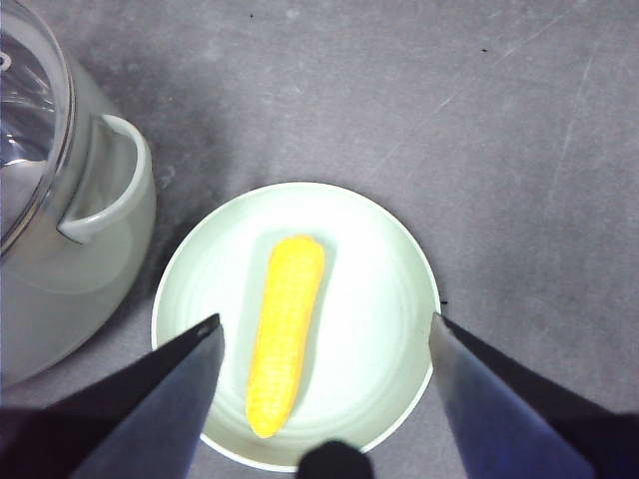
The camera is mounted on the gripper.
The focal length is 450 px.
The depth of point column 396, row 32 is 0.44m.
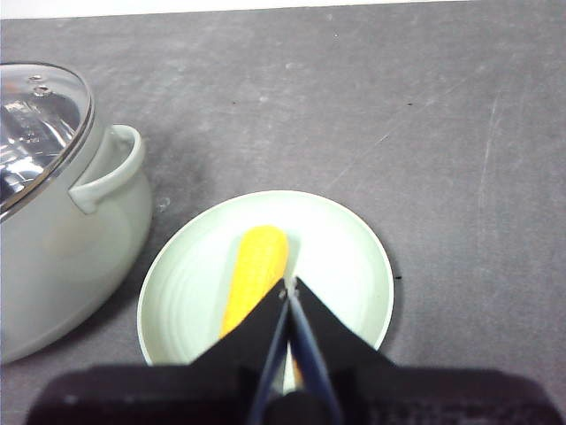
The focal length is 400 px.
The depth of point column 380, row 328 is 0.28m.
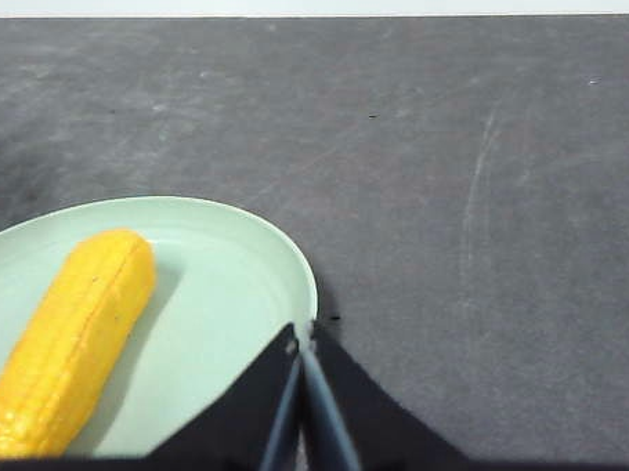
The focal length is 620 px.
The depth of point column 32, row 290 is 0.33m.
